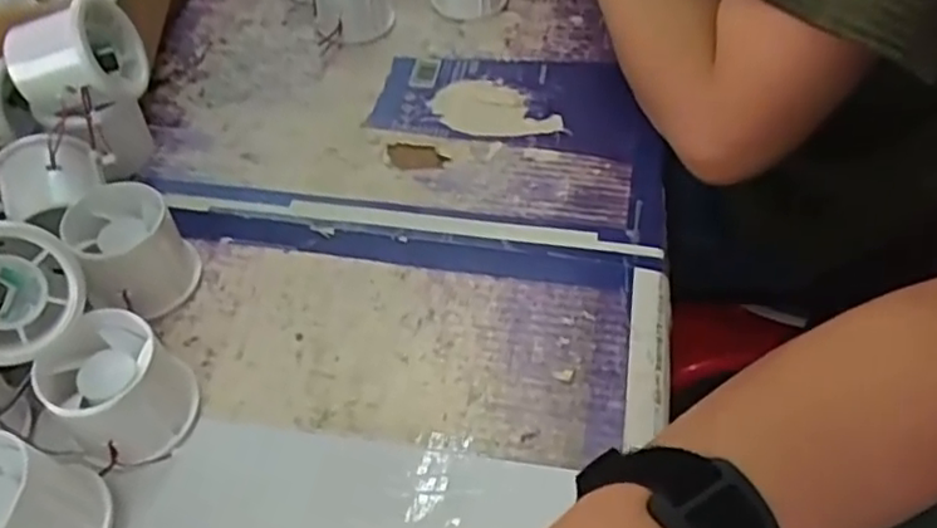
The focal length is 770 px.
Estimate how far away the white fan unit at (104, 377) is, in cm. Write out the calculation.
Edge pixels: (63, 334), (173, 448)
Physical size ≈ 7.1 cm
Apparent size = √((173 − 63)² + (448 − 334)²) = 158 px
Distance = focal length × physical size / apparent size = 770 × 7.1 / 158 = 34.6 cm
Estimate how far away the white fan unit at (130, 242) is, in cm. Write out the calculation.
Edge pixels: (90, 190), (167, 313)
Physical size ≈ 7.5 cm
Apparent size = √((167 − 90)² + (313 − 190)²) = 145 px
Distance = focal length × physical size / apparent size = 770 × 7.5 / 145 = 39.8 cm
